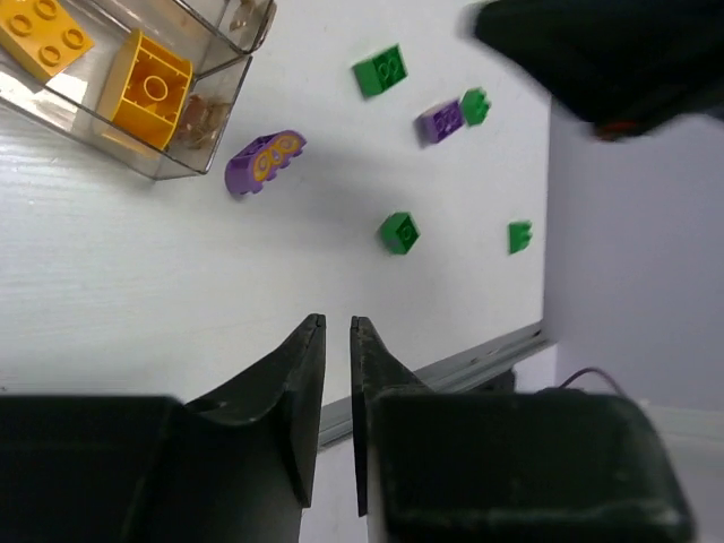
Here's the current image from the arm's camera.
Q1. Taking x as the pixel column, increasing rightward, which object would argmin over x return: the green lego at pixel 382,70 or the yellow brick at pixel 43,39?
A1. The yellow brick.

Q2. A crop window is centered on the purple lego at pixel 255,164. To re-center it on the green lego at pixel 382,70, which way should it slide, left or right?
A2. Right.

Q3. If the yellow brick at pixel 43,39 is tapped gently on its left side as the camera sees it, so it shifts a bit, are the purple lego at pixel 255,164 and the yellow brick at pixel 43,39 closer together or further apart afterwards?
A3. Closer together.

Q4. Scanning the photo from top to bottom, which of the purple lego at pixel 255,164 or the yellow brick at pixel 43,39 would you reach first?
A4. The yellow brick.

